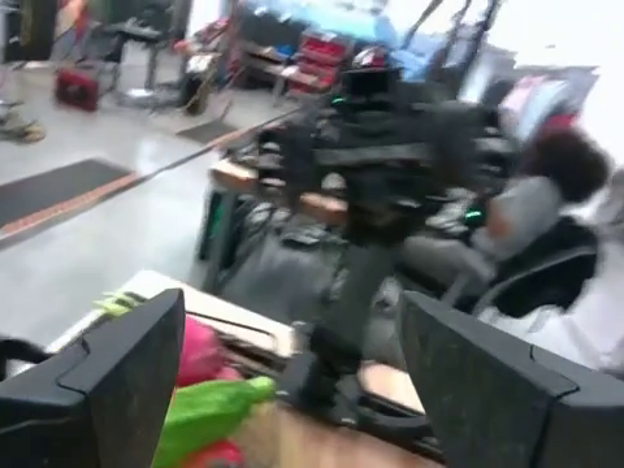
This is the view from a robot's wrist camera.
**Teleop check: in the wrist view, should I jog up or down to line up with the green pepper @ (211, 407), and how far? Measure in cm. Answer in a sentence.**
On the wrist cam picture, the green pepper @ (211, 407) is away from where the fingers aim, vertically, by 27.1 centimetres down.

**How much farther forward along the gripper's pointing direction is the green pepper @ (211, 407) than the fingertips? Measure in cm. Answer in a sentence.**
In the pointing direction, the distance still to close between the jaws and the green pepper @ (211, 407) is 26.5 centimetres.

**how far sideways is the green pepper @ (211, 407) from the tool tip
Measure in cm. Answer in a sentence.**
The sideways correction needed to align the end effector with the green pepper @ (211, 407) is 6.5 centimetres left.

